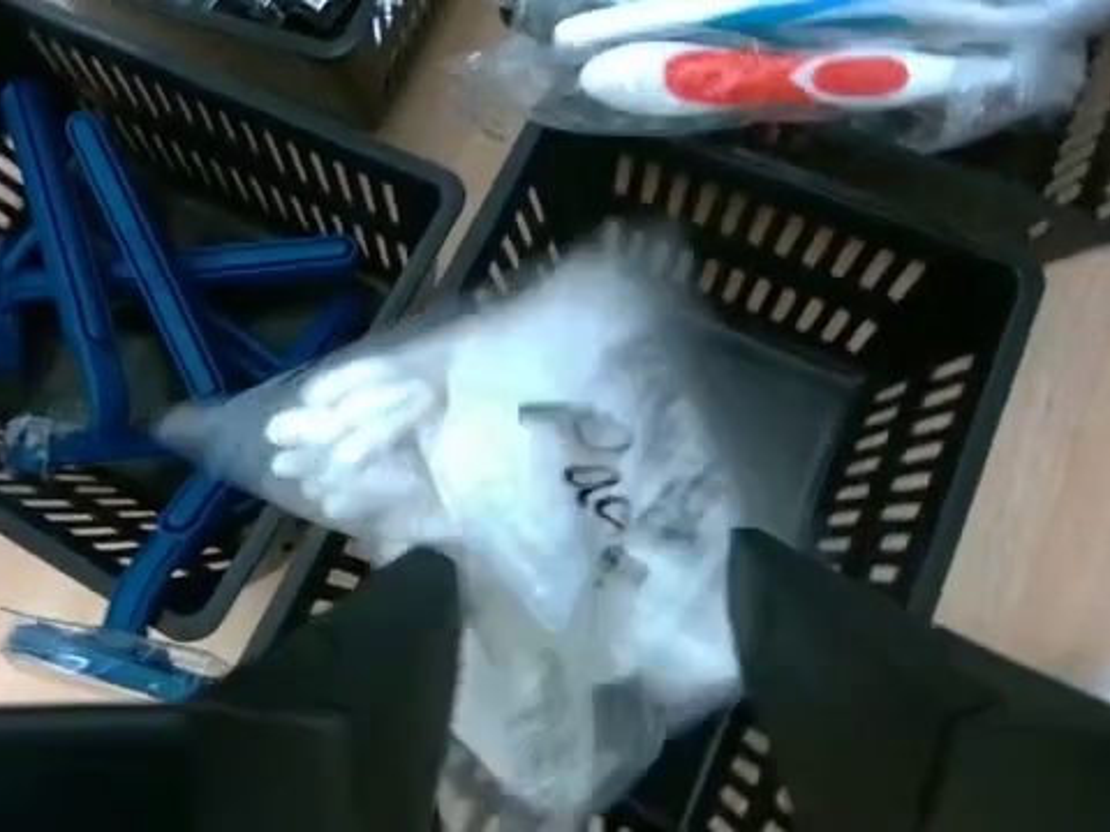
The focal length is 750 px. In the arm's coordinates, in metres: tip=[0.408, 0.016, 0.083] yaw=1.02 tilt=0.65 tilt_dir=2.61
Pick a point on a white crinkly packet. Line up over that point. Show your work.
White crinkly packet: pixel (542, 509)
Where the gripper would land: (588, 564)
Error right in the image ~ -0.007 m
Error up in the image ~ 0.010 m
Image right, in the arm's axes = (cos(yaw), sin(yaw)) = (cos(1.02), sin(1.02)) = (0.523, 0.852)
Image up, in the arm's axes = (-sin(yaw), cos(yaw)) = (-0.852, 0.523)
Move = error right * image right + error up * image up = -0.007 * (0.523, 0.852) + 0.010 * (-0.852, 0.523) = (-0.012, -0.001) m
Target = tip + move = (0.408, 0.016) + (-0.012, -0.001) = (0.396, 0.015) m
Distance to move = sqrt((-0.012)**2 + (-0.001)**2) = 0.012 m
Lined up to begin with (within 0.02 m)? 0.012 < 0.02, so yes
